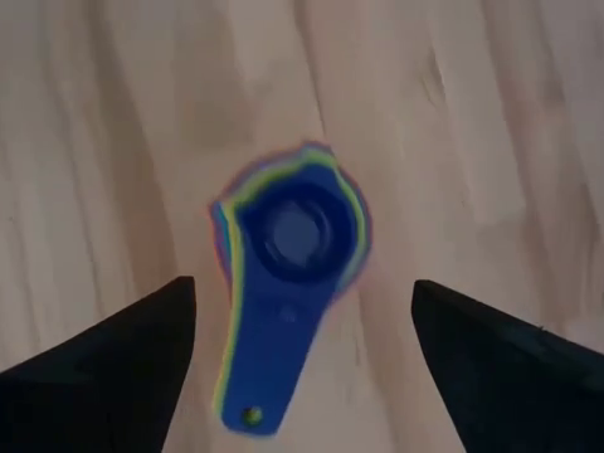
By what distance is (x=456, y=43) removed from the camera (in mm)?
300

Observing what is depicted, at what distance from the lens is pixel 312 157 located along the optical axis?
0.653 feet

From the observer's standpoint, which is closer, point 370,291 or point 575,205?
point 370,291

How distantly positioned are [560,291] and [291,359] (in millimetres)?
214

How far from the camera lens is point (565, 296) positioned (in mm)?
294

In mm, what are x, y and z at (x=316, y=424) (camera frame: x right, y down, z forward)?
(9, 125, 255)

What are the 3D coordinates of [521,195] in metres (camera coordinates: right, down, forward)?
(0.154, -0.022, 0.296)

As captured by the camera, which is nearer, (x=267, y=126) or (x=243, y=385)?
(x=243, y=385)

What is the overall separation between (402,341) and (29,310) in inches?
9.16

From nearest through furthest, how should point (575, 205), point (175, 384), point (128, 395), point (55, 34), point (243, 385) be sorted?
1. point (128, 395)
2. point (175, 384)
3. point (243, 385)
4. point (55, 34)
5. point (575, 205)

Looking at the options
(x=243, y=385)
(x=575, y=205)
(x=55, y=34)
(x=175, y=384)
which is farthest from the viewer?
(x=575, y=205)

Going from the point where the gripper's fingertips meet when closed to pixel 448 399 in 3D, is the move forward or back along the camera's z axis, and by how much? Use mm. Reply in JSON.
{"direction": "back", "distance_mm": 19}

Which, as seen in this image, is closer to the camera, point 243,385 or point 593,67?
point 243,385

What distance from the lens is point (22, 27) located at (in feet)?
0.810

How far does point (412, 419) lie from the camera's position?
0.266m

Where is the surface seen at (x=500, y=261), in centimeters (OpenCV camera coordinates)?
(13.6, 2.4, 28.8)

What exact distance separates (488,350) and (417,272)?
0.666 ft

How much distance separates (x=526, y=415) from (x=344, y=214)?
0.136 meters

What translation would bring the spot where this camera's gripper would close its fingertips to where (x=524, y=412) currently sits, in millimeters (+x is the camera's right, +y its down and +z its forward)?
(34, 11, -40)

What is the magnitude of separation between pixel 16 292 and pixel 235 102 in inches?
7.04

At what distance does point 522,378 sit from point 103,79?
0.273m

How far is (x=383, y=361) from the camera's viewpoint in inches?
10.50

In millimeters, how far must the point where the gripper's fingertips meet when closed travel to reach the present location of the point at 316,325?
85

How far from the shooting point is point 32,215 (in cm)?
23.7

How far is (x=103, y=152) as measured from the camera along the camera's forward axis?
0.815ft

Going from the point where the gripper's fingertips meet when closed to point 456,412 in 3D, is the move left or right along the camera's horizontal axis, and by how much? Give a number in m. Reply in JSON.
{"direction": "right", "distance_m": 0.030}

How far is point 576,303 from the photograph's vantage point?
295 mm
